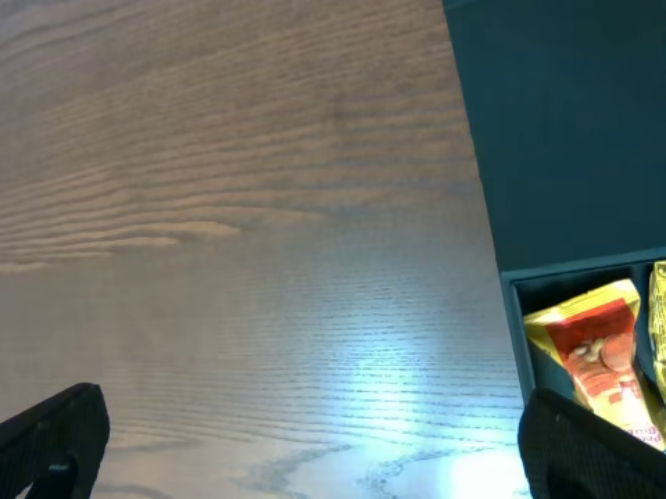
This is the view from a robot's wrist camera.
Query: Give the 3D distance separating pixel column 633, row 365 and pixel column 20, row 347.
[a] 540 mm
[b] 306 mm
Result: a
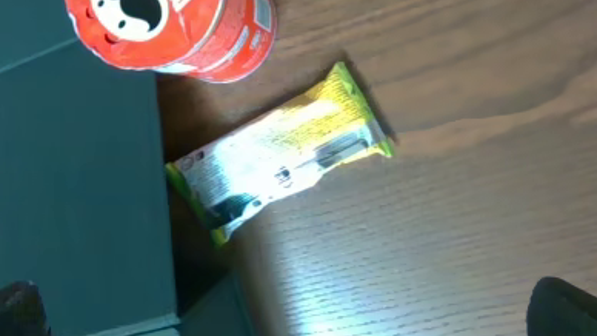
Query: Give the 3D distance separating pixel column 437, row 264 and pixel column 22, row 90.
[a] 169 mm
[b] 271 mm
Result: b
